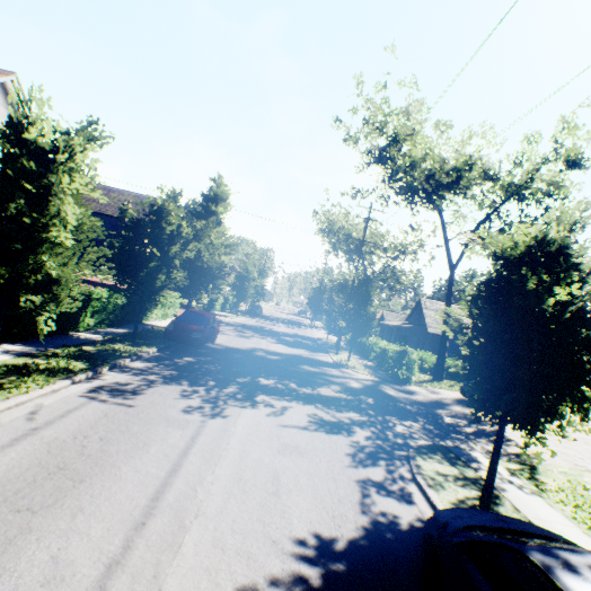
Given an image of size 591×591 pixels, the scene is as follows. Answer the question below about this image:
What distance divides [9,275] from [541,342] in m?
10.2

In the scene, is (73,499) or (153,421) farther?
(153,421)

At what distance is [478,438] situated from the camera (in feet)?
43.6

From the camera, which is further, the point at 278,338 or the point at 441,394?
the point at 278,338

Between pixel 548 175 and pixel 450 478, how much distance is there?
2452cm

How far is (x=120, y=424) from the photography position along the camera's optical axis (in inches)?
306

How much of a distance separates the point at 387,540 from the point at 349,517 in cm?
71

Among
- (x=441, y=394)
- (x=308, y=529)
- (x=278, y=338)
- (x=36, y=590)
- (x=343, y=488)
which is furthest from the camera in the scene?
(x=278, y=338)

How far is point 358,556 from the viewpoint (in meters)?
5.31

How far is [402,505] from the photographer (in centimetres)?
712

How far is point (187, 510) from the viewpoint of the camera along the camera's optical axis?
5.45 m

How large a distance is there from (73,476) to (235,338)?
18.8 meters

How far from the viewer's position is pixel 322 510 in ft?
20.6

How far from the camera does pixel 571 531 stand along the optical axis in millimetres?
7450

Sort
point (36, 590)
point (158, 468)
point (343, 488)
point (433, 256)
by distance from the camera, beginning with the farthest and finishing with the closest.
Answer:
1. point (433, 256)
2. point (343, 488)
3. point (158, 468)
4. point (36, 590)

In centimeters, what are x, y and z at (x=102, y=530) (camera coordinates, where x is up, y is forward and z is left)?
(-300, 466, 246)

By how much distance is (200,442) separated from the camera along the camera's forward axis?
7770mm

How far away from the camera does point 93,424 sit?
24.5 ft

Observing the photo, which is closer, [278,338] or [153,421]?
[153,421]

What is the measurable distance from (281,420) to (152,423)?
361 centimetres

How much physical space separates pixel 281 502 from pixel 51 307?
20.9 feet

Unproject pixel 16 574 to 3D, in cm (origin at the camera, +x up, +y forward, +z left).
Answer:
(-288, 379, 288)

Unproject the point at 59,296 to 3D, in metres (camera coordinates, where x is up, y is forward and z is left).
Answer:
(-0.02, 8.38, 5.46)
